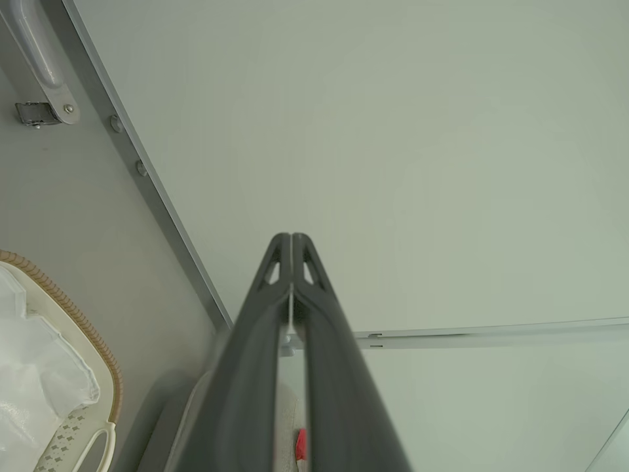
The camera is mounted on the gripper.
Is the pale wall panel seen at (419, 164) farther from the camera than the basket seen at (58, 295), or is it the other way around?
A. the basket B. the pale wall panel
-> B.
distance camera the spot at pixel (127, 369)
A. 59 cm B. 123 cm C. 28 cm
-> A.
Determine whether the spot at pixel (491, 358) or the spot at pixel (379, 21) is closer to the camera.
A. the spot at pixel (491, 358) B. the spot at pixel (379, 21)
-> B.
